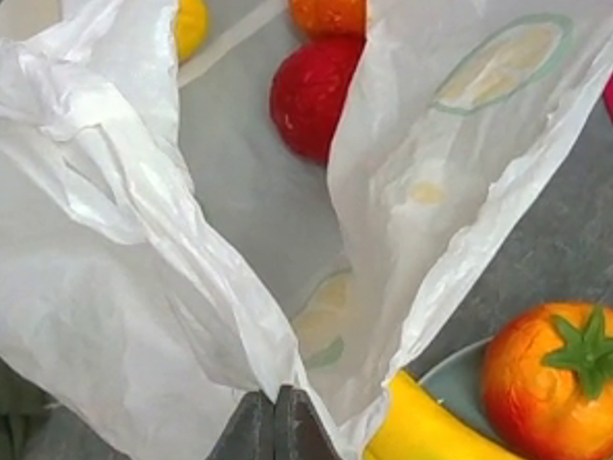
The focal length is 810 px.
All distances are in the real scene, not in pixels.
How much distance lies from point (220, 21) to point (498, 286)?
8.68 inches

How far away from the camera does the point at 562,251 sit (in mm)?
450

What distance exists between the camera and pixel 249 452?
10.9 centimetres

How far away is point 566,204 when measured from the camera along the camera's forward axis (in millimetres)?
461

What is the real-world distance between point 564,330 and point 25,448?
10.39 inches

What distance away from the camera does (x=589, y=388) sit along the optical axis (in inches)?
13.59

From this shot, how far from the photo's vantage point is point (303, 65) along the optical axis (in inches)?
16.69

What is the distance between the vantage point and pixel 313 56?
42.4cm

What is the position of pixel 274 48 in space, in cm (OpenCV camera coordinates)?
(-1.9, -10.5, 48.5)

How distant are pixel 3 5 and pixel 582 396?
0.38 m

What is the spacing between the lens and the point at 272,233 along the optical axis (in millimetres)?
445

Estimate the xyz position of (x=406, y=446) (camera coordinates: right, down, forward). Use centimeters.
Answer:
(4.1, 8.9, 32.8)

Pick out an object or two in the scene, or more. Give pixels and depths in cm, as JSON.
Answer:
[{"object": "red fruit", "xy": [315, 98], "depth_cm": 41.3}]

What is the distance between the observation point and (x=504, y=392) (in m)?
0.35
